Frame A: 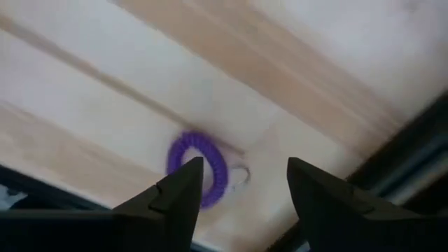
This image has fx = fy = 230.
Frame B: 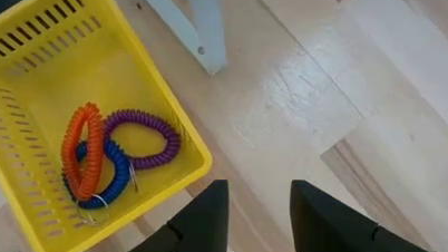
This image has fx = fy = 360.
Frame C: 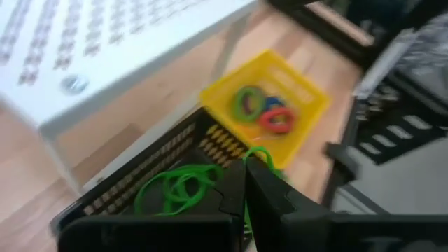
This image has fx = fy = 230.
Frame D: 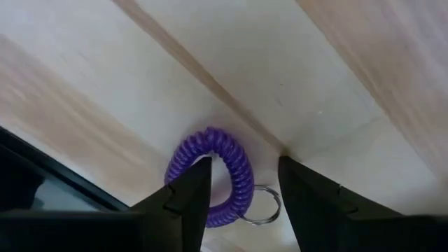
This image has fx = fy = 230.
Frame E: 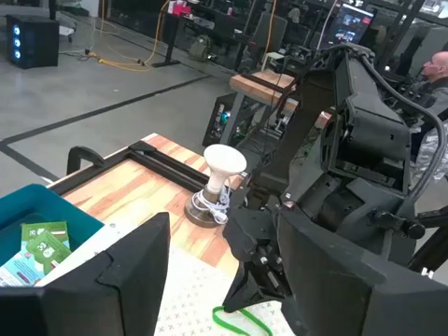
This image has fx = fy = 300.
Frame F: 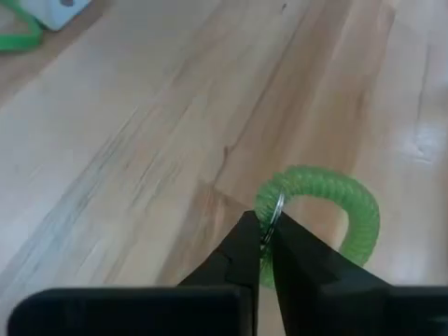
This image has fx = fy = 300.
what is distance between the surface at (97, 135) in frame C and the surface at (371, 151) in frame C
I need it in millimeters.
approx. 654mm
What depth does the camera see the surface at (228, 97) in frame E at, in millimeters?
approx. 2677mm
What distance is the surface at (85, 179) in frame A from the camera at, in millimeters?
approx. 168mm
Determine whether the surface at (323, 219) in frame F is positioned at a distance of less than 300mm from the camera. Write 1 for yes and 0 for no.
1
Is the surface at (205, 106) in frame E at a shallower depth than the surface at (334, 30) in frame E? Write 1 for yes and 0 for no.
0
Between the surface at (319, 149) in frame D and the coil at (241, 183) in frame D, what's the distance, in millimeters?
approx. 35mm
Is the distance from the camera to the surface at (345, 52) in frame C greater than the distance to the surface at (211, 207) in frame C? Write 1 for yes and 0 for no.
1
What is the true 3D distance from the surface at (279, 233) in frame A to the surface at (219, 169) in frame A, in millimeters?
approx. 90mm
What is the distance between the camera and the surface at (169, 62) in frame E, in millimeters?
approx. 4892mm
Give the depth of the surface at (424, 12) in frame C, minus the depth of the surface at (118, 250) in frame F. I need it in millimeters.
277mm
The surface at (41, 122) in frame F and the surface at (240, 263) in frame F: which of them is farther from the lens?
the surface at (41, 122) in frame F
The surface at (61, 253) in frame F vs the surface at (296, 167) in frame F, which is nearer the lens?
the surface at (61, 253) in frame F
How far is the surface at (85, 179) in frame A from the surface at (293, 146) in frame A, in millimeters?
approx. 153mm
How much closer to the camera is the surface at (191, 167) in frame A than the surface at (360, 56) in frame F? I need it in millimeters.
141mm
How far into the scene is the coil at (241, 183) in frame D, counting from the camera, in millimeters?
approx. 98mm
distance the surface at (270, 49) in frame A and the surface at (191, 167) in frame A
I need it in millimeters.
approx. 76mm
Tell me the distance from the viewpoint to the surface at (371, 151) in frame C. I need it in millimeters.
approx. 612mm
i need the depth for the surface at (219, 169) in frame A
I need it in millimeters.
approx. 153mm
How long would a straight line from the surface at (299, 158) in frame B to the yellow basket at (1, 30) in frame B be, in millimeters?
approx. 217mm
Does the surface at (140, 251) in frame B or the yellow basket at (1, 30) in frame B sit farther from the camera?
the yellow basket at (1, 30) in frame B
